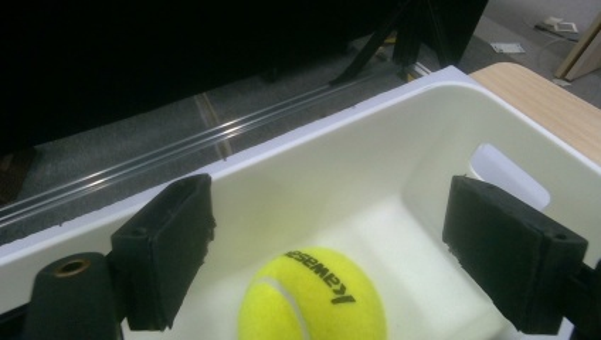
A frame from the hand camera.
### What is the Euclidean distance between the point at (77, 102) and the long white bin near (396, 139) (cm)? Digits only.
108.7

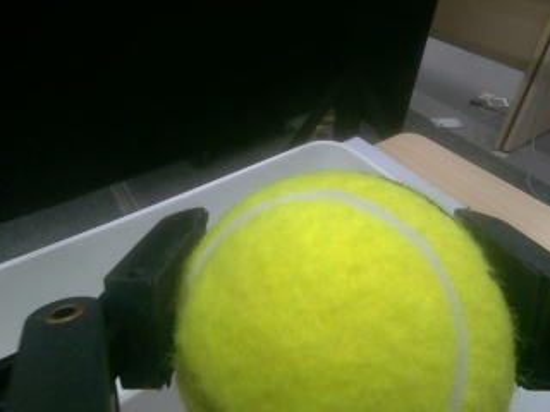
### What is the Euclidean distance between the point at (470, 59) and the yellow tennis ball near (336, 297) (cm)? Digits only.
271.8

